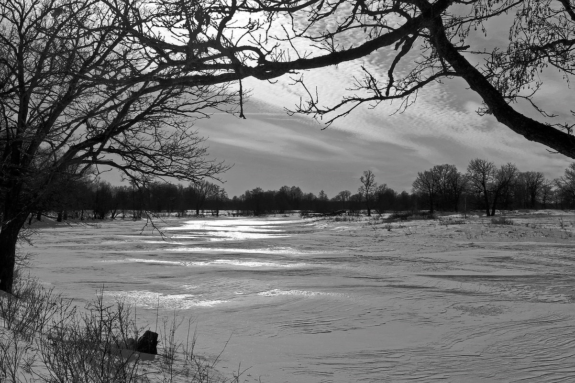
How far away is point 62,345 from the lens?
4324 millimetres

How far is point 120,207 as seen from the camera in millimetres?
75438

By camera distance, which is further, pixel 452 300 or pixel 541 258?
pixel 541 258

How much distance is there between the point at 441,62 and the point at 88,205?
54392 mm

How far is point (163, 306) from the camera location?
1031 cm

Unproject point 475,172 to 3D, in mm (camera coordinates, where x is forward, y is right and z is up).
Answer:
(53656, 25803, 2564)

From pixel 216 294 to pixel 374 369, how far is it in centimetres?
639

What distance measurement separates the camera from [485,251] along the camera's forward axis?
1870cm

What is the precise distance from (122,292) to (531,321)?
10801 millimetres

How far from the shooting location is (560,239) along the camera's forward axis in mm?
21719

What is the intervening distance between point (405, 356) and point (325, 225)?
116 ft

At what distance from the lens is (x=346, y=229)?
3528cm

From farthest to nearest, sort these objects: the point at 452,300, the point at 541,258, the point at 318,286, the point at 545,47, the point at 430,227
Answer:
the point at 430,227, the point at 541,258, the point at 318,286, the point at 452,300, the point at 545,47

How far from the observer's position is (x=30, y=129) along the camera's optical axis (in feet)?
23.7

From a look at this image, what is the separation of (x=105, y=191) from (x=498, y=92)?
74.5 metres

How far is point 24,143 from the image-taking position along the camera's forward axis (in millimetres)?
10109

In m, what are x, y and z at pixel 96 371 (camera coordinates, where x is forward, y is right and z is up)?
(3.97, -1.94, -1.83)

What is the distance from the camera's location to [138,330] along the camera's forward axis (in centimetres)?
770

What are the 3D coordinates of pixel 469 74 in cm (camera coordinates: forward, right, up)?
(366, 171, 110)

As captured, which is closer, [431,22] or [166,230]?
[431,22]

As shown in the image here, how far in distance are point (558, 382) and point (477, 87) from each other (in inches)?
197

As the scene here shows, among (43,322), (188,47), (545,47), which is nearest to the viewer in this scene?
(188,47)

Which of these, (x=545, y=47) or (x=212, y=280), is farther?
(x=212, y=280)
